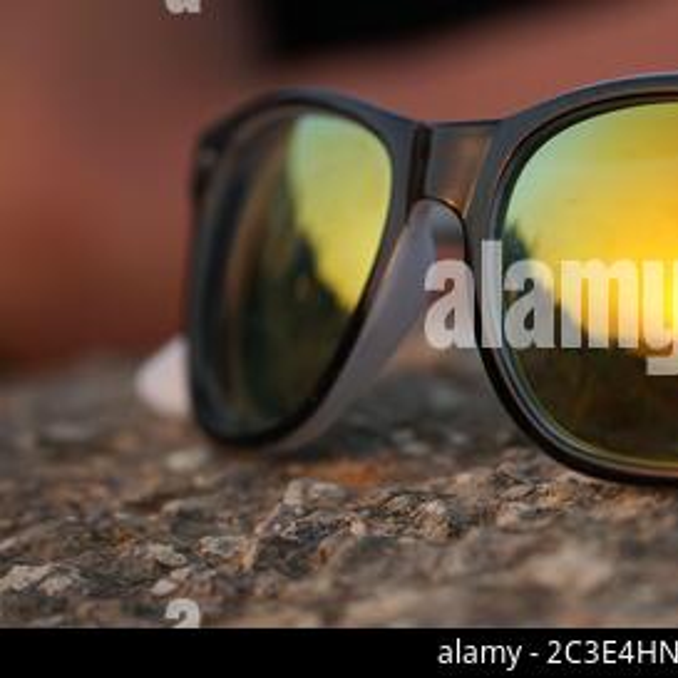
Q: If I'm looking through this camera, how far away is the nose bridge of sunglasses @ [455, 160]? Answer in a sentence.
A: The range from the camera to the nose bridge of sunglasses @ [455, 160] is 26.0 cm.
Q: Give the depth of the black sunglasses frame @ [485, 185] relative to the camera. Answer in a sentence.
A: Looking through the camera, the black sunglasses frame @ [485, 185] is about 25.5 cm away.
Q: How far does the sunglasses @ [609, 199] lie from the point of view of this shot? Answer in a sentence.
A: The camera sees the sunglasses @ [609, 199] at a depth of 25.1 cm.
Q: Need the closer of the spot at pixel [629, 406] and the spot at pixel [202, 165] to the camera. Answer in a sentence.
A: Weighing the spot at pixel [629, 406] against the spot at pixel [202, 165] for camera distance, the nearer is the spot at pixel [629, 406].
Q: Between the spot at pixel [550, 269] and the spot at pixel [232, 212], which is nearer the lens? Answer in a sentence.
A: Comparing the spot at pixel [232, 212] with the spot at pixel [550, 269], the nearer to the camera is the spot at pixel [550, 269].
